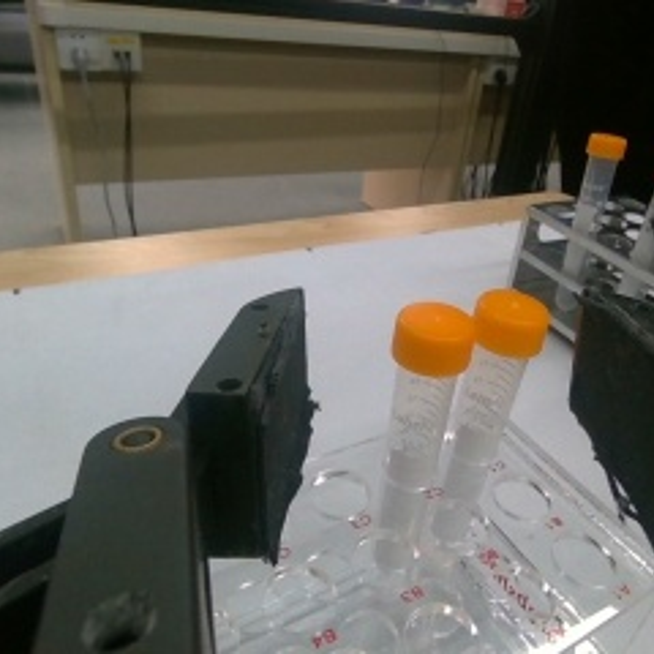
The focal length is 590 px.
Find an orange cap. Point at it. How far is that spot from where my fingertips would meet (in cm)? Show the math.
Where the fingertips would meet: pixel (433, 337), depth ≈ 11.2 cm
Orange cap: pixel (434, 325), depth ≈ 14.9 cm
Forward = object depth - fingertip depth = 14.9 - 11.2 = 3.7 cm
Right of the fingertips ≈ 0.4 cm
Down from the fingertips ≈ -0.2 cm
Distance = √(forward² + right² + down²) = √(3.7² + 0.4² + (-0.2)²) = 3.7 cm
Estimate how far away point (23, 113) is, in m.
3.111
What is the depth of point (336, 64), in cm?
155.9
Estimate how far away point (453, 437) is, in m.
0.188
